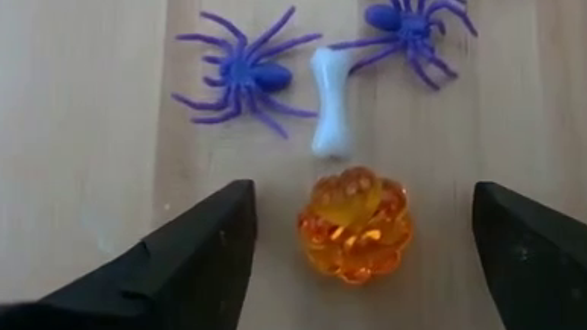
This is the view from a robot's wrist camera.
Best lateral move for the gripper to clear the purple spider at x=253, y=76: right.
The vertical direction in the image that takes the gripper away from the purple spider is down.
